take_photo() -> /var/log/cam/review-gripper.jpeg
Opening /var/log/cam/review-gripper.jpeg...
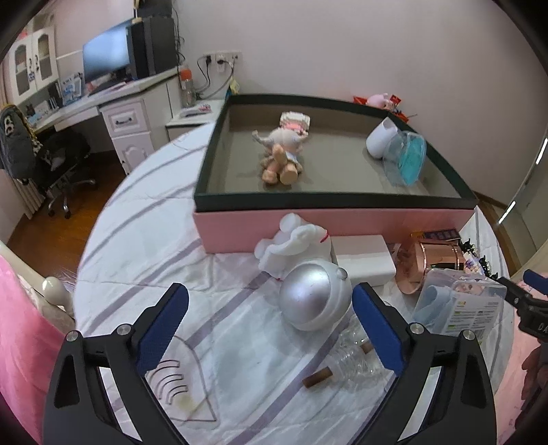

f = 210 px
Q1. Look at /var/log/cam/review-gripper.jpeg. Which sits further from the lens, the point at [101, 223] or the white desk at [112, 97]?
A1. the white desk at [112, 97]

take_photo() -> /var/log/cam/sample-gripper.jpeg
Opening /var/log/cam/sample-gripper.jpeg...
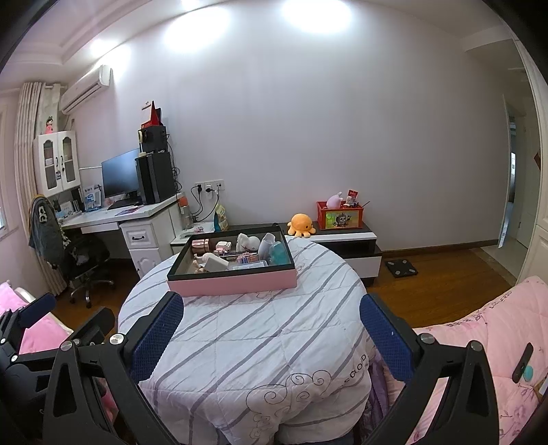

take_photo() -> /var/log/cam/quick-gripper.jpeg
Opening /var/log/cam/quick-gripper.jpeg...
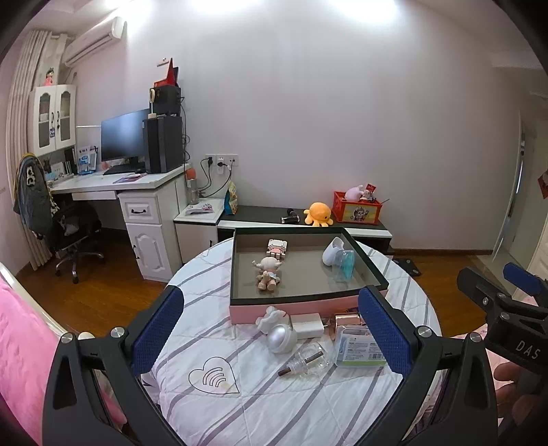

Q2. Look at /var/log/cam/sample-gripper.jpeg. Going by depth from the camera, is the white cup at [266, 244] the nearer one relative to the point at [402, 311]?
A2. yes

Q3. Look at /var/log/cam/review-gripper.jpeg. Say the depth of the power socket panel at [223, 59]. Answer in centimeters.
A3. about 98.3 centimetres

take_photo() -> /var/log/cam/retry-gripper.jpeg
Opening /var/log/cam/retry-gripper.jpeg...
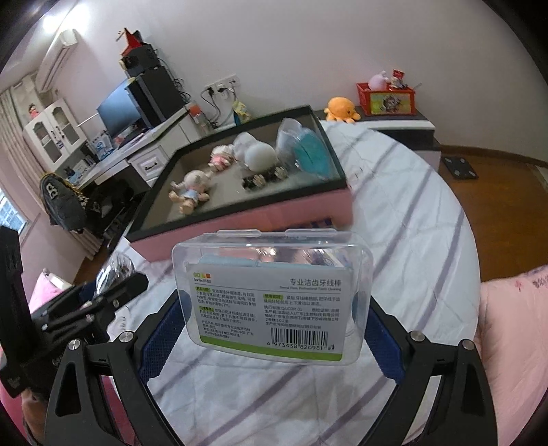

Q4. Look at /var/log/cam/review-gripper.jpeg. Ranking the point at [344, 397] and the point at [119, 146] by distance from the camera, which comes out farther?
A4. the point at [119, 146]

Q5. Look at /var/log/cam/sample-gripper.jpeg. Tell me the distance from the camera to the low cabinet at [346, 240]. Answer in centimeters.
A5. about 134.5 centimetres

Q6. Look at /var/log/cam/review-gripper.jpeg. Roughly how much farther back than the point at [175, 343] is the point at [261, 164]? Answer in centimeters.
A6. about 11.1 centimetres

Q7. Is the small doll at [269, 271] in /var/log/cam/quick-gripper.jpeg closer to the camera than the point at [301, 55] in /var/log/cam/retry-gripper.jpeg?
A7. yes

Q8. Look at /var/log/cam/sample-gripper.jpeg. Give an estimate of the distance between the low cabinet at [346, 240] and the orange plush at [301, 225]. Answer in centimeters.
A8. about 32.4 centimetres

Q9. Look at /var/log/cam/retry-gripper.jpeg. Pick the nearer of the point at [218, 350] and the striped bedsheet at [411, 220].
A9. the point at [218, 350]

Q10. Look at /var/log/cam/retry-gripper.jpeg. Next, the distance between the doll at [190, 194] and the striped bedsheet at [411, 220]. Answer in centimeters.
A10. about 28.8 centimetres

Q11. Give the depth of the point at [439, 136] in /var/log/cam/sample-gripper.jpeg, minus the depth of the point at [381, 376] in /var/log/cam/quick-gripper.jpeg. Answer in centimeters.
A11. 110.6 centimetres

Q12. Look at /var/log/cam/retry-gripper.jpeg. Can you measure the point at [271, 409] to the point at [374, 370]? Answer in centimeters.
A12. about 8.2 centimetres

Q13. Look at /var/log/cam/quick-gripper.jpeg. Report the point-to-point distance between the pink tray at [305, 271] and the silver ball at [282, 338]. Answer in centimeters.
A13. about 20.7 centimetres

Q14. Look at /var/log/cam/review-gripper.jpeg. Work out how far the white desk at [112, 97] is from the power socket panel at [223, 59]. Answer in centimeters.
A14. about 69.8 centimetres

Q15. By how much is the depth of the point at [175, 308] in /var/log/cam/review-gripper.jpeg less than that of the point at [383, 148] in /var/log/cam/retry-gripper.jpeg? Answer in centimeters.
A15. 17.0 centimetres

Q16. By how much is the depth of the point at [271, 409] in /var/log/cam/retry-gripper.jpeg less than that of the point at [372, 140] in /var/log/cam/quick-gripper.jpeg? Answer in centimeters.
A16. 124.5 centimetres

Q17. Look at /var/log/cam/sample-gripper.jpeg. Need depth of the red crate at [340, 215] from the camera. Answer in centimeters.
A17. about 145.9 centimetres

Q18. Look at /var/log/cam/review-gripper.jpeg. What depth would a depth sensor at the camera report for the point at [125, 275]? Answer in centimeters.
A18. about 14.0 centimetres

